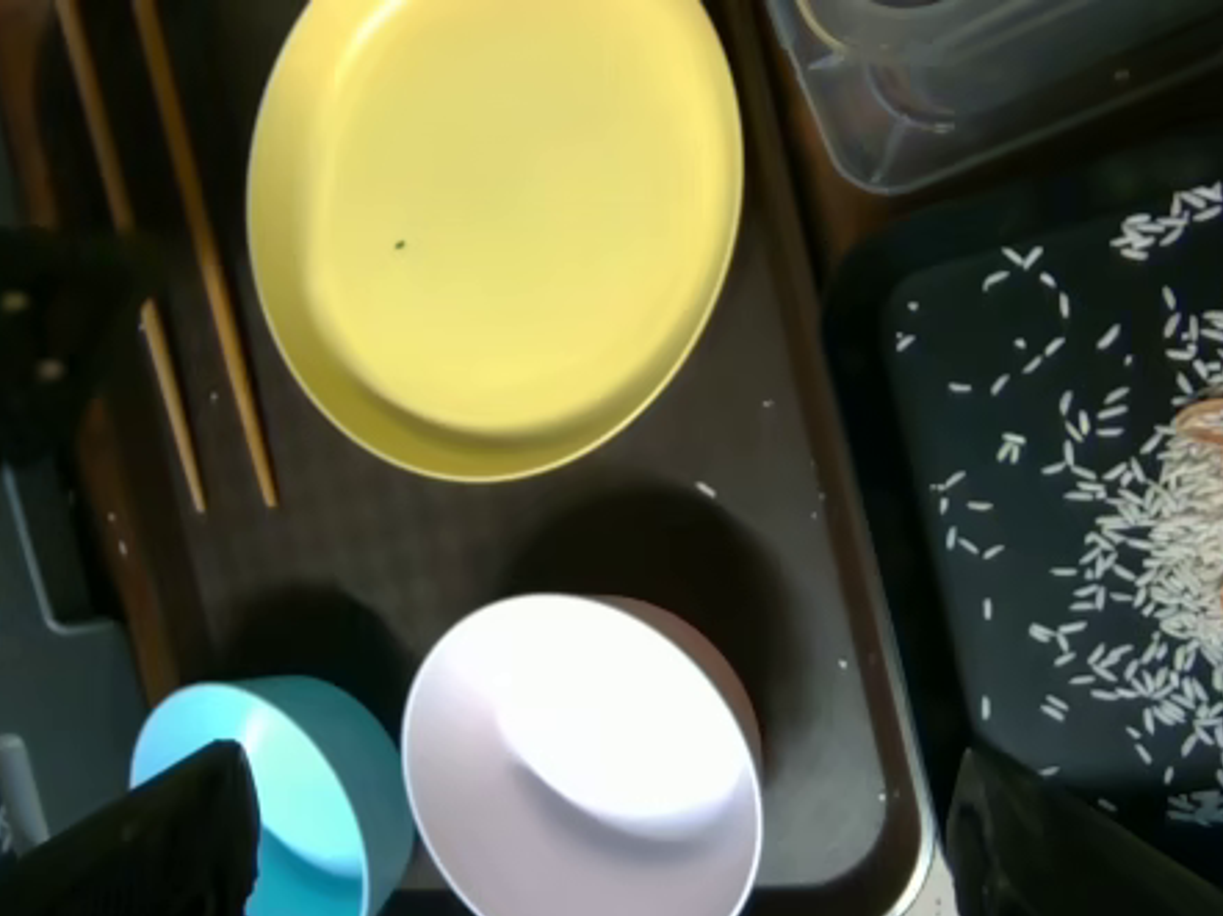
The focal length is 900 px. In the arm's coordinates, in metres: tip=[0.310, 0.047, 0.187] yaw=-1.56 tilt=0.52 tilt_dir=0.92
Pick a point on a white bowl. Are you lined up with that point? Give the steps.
White bowl: at (579, 718)
Going straight down, the gripper lands at: (853, 551)
Error right in the picture ≈ -0.093 m
Error up in the picture ≈ -0.068 m
Picture right, in the arm's axes = (cos(yaw), sin(yaw)) = (cos(-1.56), sin(-1.56)) = (0.011, -1.000)
Picture up, in the arm's axes = (-sin(yaw), cos(yaw)) = (1.000, 0.011)
Move = error right × picture right + error up × picture up = -0.093 × (0.011, -1.000) + (-0.068) × (1.000, 0.011) = (-0.069, 0.092) m
Goal = tip + move = (0.310, 0.047) + (-0.069, 0.092) = (0.241, 0.139) m
Length of the move = √((-0.069)² + 0.092²) = 0.115 m
Lined up (within 0.02 m)? 0.115 ≥ 0.02, so no
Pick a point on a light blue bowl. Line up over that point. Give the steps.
Light blue bowl: at (319, 848)
Going straight down, the gripper lands at: (853, 551)
Error right in the picture ≈ -0.217 m
Error up in the picture ≈ -0.148 m
Picture right, in the arm's axes = (cos(yaw), sin(yaw)) = (cos(-1.56), sin(-1.56)) = (0.011, -1.000)
Picture up, in the arm's axes = (-sin(yaw), cos(yaw)) = (1.000, 0.011)
Move = error right × picture right + error up × picture up = -0.217 × (0.011, -1.000) + (-0.148) × (1.000, 0.011) = (-0.150, 0.215) m
Goal = tip + move = (0.310, 0.047) + (-0.150, 0.215) = (0.160, 0.262) m
Length of the move = √((-0.150)² + 0.215²) = 0.262 m
Lined up before the move (within 0.02 m)? 0.262 ≥ 0.02, so no
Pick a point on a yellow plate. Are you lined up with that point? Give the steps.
Yellow plate: at (499, 150)
Going straight down, the gripper lands at: (853, 551)
Error right in the picture ≈ -0.123 m
Error up in the picture ≈ 0.124 m
Picture right, in the arm's axes = (cos(yaw), sin(yaw)) = (cos(-1.56), sin(-1.56)) = (0.011, -1.000)
Picture up, in the arm's axes = (-sin(yaw), cos(yaw)) = (1.000, 0.011)
Move = error right × picture right + error up × picture up = -0.123 × (0.011, -1.000) + 0.124 × (1.000, 0.011) = (0.123, 0.124) m
Goal = tip + move = (0.310, 0.047) + (0.123, 0.124) = (0.433, 0.171) m
Length of the move = √(0.123² + 0.124²) = 0.175 m
Lined up (within 0.02 m)? 0.175 ≥ 0.02, so no
